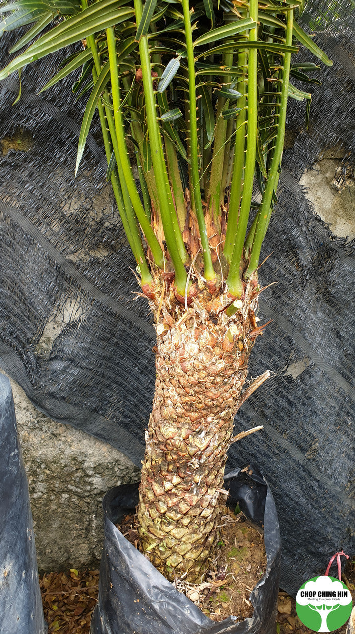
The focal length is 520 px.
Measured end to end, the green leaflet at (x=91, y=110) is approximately 19 cm.
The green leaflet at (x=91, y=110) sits 84 cm from the camera.
